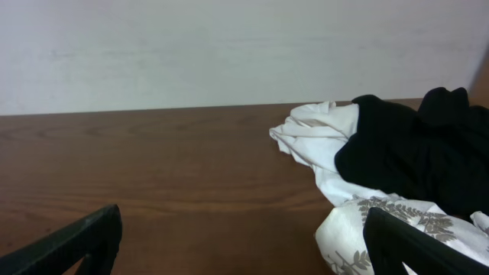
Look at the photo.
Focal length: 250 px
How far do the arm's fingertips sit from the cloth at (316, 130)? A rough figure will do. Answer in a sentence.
The cloth at (316, 130) is 312 mm away.
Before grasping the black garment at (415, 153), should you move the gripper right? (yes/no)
Yes.
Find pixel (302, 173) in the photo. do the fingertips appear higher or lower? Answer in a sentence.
In the photo, the fingertips appear lower than pixel (302, 173).
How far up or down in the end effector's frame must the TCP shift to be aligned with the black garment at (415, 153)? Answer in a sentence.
Move 82 mm down.
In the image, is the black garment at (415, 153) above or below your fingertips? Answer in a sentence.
In the image, the black garment at (415, 153) is above the fingertips.
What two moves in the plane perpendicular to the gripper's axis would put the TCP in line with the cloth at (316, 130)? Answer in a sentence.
You'd move 113 mm right and 79 mm down.
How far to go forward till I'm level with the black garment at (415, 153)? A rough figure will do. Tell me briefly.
213 mm or so.
